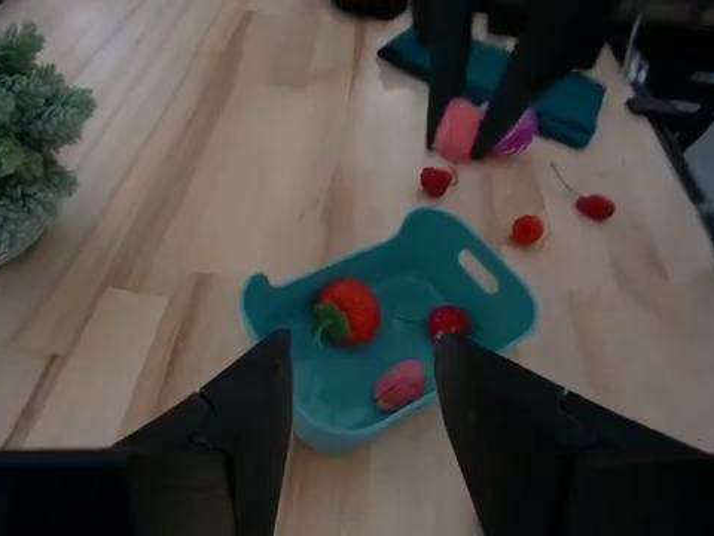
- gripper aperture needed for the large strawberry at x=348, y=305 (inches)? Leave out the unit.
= 1.5
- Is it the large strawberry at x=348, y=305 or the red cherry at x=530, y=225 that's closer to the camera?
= large strawberry
